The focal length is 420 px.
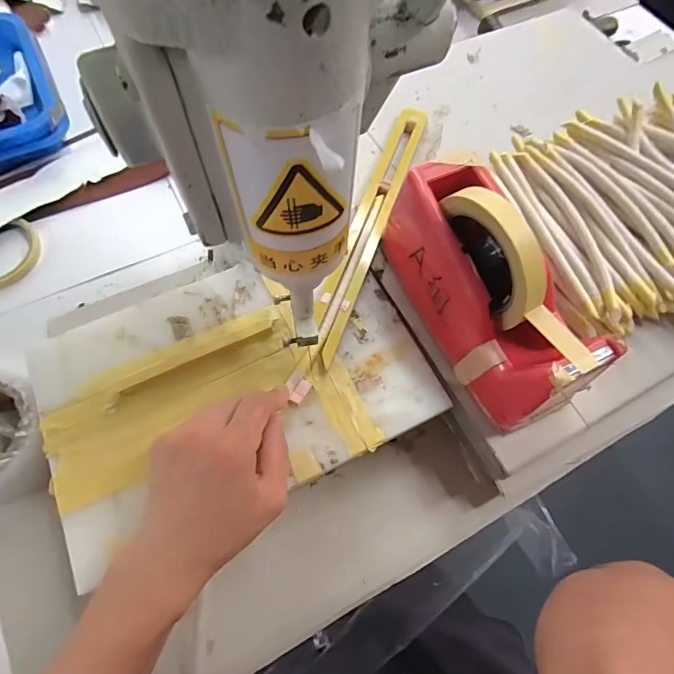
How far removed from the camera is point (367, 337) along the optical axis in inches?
14.22

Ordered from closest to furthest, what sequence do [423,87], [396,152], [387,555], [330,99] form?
1. [330,99]
2. [387,555]
3. [396,152]
4. [423,87]

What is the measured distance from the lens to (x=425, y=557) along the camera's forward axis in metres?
0.36

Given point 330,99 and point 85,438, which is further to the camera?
point 85,438

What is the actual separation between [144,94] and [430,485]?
354mm

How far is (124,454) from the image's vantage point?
1.035 feet

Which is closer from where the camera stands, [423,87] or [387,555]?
[387,555]

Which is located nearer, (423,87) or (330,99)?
(330,99)

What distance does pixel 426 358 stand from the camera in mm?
356

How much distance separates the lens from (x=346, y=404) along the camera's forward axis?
13.30 inches

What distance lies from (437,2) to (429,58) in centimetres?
2.8

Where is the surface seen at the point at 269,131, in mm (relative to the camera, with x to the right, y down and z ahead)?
(-22, -66, 134)

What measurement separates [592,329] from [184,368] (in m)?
0.34

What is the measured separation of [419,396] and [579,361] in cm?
12.1

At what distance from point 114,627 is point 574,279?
1.336 feet

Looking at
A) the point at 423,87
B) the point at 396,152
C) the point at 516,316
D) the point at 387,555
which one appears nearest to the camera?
the point at 516,316

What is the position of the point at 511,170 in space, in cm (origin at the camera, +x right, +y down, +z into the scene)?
(16.5, -15.7, 39.5)

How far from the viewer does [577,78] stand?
518mm

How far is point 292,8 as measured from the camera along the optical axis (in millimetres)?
103

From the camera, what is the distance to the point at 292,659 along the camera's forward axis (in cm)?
40.5

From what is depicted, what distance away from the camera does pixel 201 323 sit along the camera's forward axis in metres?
0.36

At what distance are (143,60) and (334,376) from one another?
257 mm

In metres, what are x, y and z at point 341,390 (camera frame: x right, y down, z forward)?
(0.004, 0.043, 0.342)
